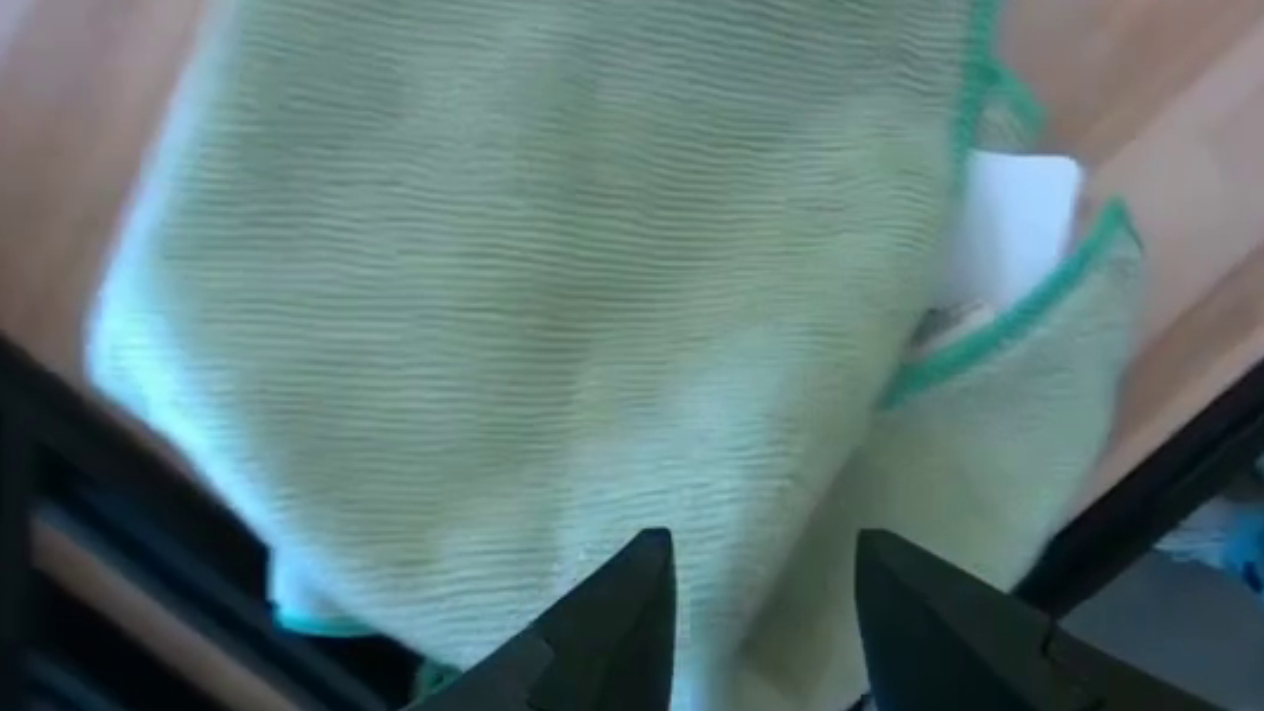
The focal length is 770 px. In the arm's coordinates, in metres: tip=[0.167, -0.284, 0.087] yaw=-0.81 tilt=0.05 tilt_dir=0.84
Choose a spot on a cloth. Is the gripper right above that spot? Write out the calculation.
Cloth: at (530, 261)
Spot straight below the gripper: (752, 473)
Gap right in the picture ≈ -0.043 m
Gap up in the picture ≈ 0.037 m
Picture right, in the arm's axes = (cos(yaw), sin(yaw)) = (cos(-0.81), sin(-0.81)) = (0.689, -0.724)
Picture up, in the arm's axes = (-sin(yaw), cos(yaw)) = (0.724, 0.689)
Move = gap right × picture right + gap up × picture up = -0.043 × (0.689, -0.724) + 0.037 × (0.724, 0.689) = (-0.003, 0.057) m
Target = tip + move = (0.167, -0.284) + (-0.003, 0.057) = (0.164, -0.227) m
Distance to move = √((-0.003)² + 0.057²) = 0.057 m
Lined up (within 0.02 m)? 0.057 ≥ 0.02, so no
